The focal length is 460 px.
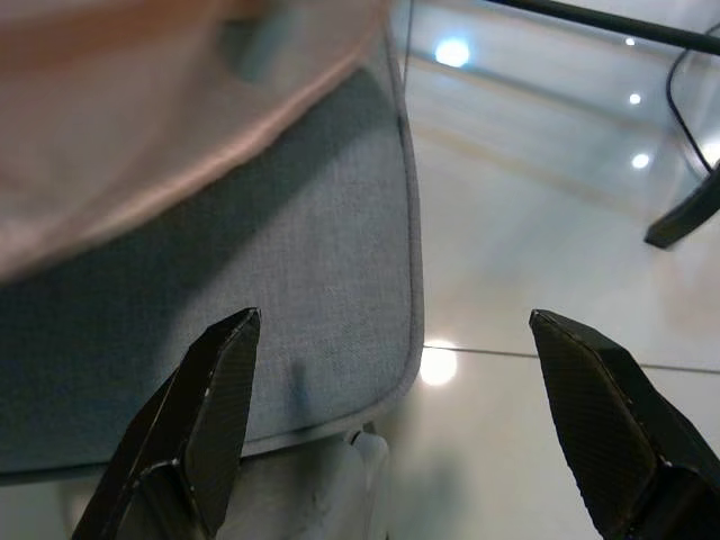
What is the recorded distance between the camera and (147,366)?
17.7cm

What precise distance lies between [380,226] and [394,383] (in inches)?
2.78

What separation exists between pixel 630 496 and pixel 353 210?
0.156 m

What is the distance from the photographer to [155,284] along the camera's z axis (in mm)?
184

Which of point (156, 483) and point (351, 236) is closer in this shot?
point (156, 483)

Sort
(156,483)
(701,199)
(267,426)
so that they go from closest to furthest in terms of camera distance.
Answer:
(156,483) < (267,426) < (701,199)

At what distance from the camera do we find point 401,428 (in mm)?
490

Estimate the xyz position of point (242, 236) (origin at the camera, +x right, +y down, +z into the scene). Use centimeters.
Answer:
(-5.1, -1.2, 19.7)

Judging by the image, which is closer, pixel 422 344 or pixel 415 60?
pixel 422 344

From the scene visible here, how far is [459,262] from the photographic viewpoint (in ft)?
1.814

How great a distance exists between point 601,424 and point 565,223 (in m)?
0.528

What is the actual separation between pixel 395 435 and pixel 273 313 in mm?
343

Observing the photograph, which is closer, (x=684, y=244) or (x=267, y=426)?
(x=267, y=426)

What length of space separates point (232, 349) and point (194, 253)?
4.37 inches

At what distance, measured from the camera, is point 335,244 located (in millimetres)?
205

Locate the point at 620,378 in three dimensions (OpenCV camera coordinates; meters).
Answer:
(0.046, 0.020, 0.080)

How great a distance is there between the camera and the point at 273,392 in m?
0.189

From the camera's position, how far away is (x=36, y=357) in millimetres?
172

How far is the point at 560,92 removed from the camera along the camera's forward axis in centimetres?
61.6

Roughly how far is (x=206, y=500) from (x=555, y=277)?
0.532m

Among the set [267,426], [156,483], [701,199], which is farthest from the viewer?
[701,199]

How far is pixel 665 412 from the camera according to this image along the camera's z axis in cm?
7.4

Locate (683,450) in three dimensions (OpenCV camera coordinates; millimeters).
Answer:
(48, 28, 67)
